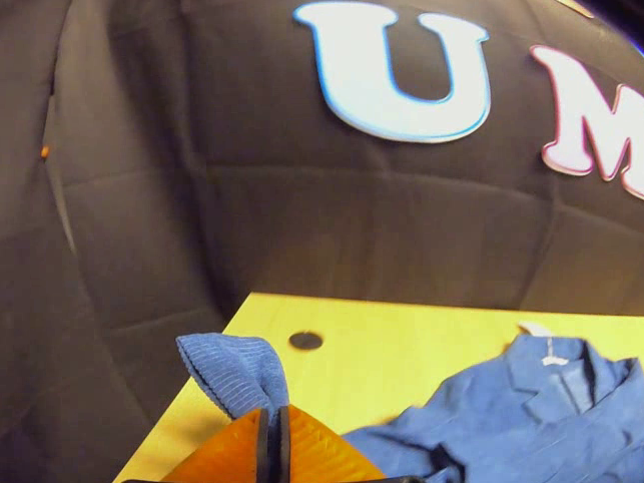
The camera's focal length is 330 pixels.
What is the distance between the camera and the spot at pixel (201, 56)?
That's 48.1 cm.
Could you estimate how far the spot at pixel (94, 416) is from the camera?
46.5 cm.
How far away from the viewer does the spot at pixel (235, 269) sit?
I'd say 66.3 cm.
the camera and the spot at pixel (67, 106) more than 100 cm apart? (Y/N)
N.
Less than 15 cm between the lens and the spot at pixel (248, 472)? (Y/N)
Y.
